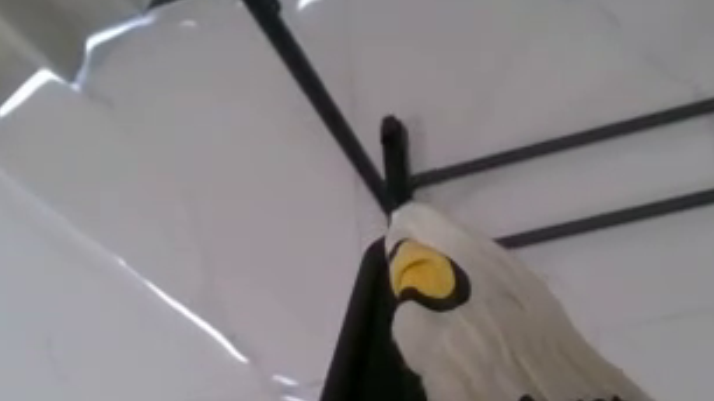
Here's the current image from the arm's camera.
| point (73, 166) observed depth | 148 centimeters |
| point (43, 59) camera range | 156 centimeters |
| measured distance point (43, 59) to point (50, 166) | 23 centimeters |
| sensor-to-point (120, 252) distance | 132 centimeters |
| point (50, 166) depth (from camera) | 150 centimeters |
| real distance point (47, 73) to point (290, 299) | 82 centimeters |
| 3D dist point (120, 252) to point (243, 194) | 24 centimeters |
| sensor-to-point (290, 299) distance | 115 centimeters |
